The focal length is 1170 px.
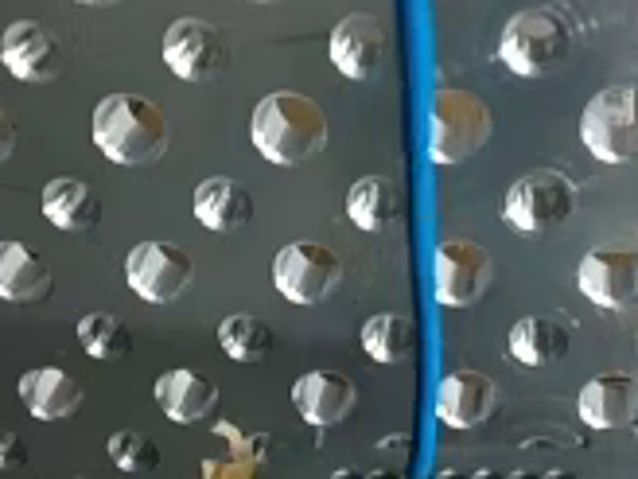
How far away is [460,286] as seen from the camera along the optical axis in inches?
5.94

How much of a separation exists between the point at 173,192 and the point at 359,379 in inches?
1.40

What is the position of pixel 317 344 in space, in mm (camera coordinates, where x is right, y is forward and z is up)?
(0, 159, -14)

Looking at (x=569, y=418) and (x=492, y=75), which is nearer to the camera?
(x=492, y=75)

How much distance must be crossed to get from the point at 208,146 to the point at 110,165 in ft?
0.043

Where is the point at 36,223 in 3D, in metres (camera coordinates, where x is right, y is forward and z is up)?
(-0.037, 0.158, 0.002)

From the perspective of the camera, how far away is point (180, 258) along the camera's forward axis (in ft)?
0.527

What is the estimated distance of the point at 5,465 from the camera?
18.0 cm

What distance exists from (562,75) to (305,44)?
0.030 meters

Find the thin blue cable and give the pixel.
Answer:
(418, 157)

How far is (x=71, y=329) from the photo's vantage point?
0.166m

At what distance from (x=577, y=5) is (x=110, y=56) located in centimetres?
5.5

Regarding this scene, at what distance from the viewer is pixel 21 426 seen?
0.578 ft

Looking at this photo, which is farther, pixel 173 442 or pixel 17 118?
pixel 173 442

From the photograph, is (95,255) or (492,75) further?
(95,255)

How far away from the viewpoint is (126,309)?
16.2 centimetres

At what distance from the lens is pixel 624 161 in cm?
13.8

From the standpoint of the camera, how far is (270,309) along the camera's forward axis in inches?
6.22
